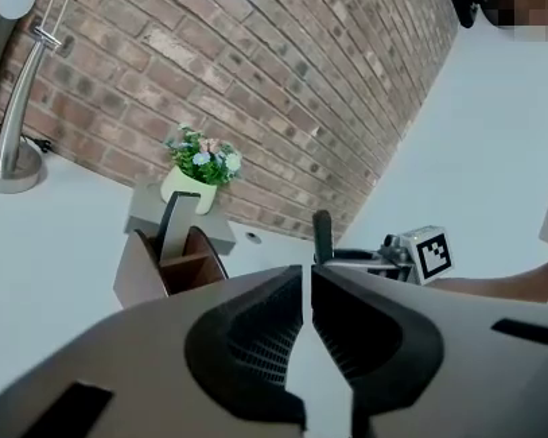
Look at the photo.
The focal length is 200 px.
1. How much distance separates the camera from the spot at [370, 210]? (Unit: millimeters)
960 mm
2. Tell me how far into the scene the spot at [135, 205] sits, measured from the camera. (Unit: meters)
0.38 m
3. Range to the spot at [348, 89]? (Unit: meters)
0.58 m
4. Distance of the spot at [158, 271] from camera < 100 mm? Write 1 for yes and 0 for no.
0
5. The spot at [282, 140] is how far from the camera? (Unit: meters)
0.60 m
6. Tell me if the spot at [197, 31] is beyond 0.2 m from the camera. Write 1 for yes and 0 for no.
1
